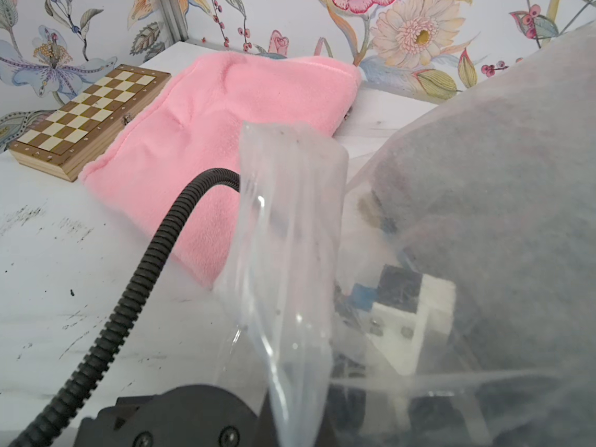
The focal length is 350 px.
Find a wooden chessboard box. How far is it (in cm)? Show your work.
Pixel: (68, 139)
Edges: (35, 168), (152, 70)
Apparent size = √((152 - 35)² + (168 - 70)²) = 153 px
Real size ≈ 24.0 cm
Depth = focal length · real size / apparent size = 350 · 24.0 / 153 = 54.9 cm
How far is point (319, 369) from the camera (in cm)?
8.8
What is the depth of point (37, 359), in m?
0.331
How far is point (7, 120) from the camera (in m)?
0.613
